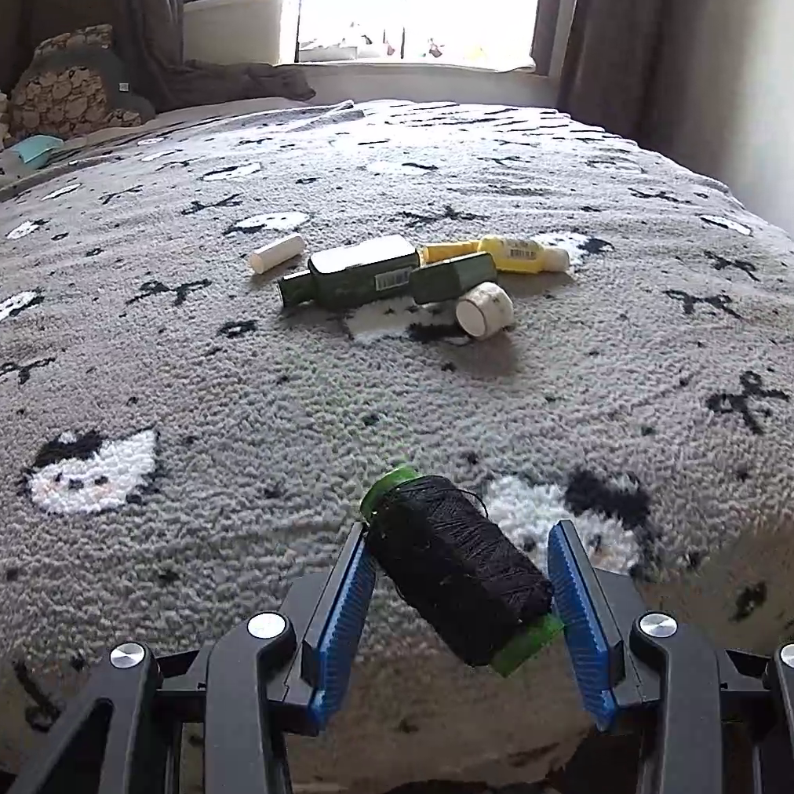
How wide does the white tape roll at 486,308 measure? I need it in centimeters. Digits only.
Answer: 3.9
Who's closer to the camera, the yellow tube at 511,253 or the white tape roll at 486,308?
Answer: white tape roll
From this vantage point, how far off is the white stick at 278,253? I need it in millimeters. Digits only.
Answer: 386
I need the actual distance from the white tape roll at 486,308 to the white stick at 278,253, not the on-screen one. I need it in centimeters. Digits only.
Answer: 20.4
